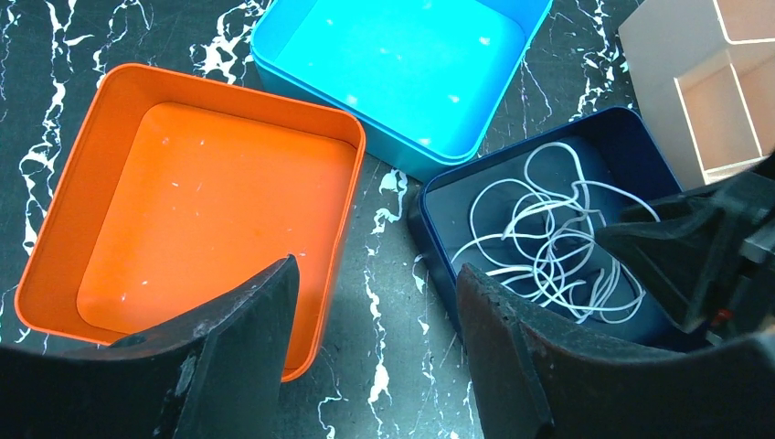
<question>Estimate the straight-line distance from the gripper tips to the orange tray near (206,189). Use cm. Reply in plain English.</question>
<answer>The orange tray near (206,189) lies roughly 21.5 centimeters from the fingertips.</answer>
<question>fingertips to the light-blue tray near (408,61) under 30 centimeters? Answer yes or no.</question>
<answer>yes</answer>
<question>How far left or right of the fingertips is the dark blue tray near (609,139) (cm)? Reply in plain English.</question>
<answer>Lining my fingers up with the dark blue tray near (609,139) takes a sideways move of 19.3 centimeters to the right.</answer>
